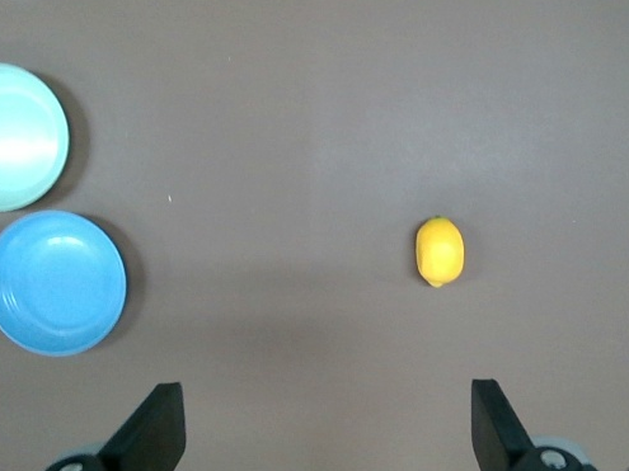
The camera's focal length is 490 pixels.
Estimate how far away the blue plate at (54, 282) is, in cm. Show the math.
Actual span: about 19.8 cm
Opposite edges: (54, 211), (54, 354)
Span in the image = 354 - 211 = 143 px
Depth = focal length * actual span / span in the image = 490 * 19.8 / 143 = 67.8 cm
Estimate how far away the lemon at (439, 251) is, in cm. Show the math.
Actual span: about 9.1 cm
Opposite edges: (439, 216), (439, 286)
Span in the image = 286 - 216 = 70 px
Depth = focal length * actual span / span in the image = 490 * 9.1 / 70 = 63.7 cm
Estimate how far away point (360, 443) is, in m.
0.689
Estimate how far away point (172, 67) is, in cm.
67.9
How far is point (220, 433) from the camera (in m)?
0.693
